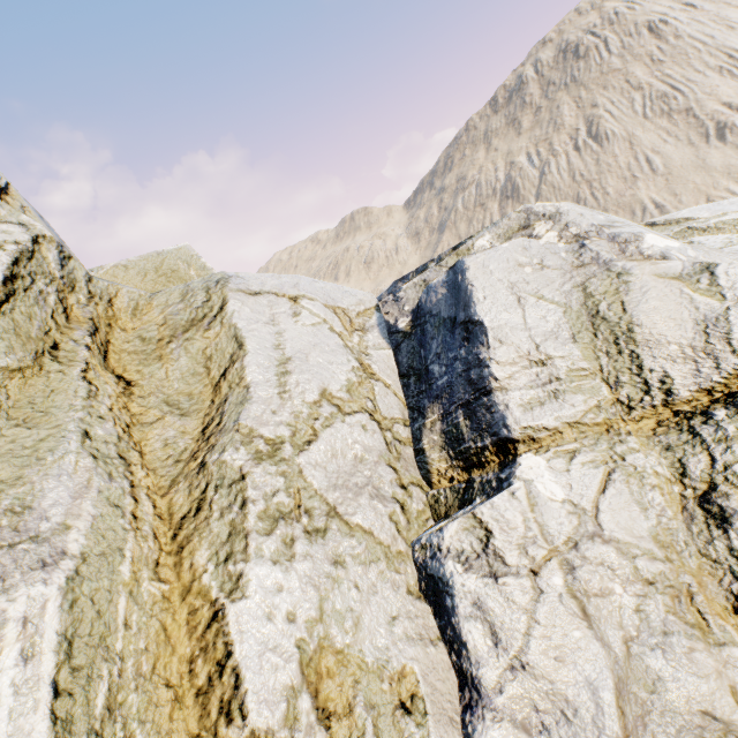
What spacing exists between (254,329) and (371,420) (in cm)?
213

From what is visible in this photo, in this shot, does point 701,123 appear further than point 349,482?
Yes

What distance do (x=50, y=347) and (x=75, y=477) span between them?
6.40ft

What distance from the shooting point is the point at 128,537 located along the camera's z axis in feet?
9.77

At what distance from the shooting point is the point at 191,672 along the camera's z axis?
2740 millimetres

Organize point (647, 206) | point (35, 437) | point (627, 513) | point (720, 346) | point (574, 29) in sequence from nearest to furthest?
point (35, 437)
point (627, 513)
point (720, 346)
point (647, 206)
point (574, 29)

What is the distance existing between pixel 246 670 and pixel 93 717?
882 mm

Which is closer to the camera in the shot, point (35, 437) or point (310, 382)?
point (35, 437)

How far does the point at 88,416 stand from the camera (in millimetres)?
3658

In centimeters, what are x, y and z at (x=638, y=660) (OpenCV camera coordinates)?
(215, 232, 294)

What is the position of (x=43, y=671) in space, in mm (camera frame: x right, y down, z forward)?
(-1774, 1649, 2010)

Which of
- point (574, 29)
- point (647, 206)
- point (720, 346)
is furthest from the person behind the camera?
point (574, 29)

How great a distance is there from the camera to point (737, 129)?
4303 cm

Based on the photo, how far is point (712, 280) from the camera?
4.30 metres

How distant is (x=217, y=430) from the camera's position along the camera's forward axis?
4.18 meters

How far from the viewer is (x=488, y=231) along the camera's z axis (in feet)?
22.9

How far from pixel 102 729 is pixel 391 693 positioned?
78.4 inches

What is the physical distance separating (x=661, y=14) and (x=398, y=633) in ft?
307

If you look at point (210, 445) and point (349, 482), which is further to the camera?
point (349, 482)

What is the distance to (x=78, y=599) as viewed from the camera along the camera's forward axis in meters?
2.37

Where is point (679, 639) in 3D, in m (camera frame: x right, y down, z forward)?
(2.51, 2.18, 2.97)

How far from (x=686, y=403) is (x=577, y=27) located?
10192cm

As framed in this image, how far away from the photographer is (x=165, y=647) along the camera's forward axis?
9.00 ft
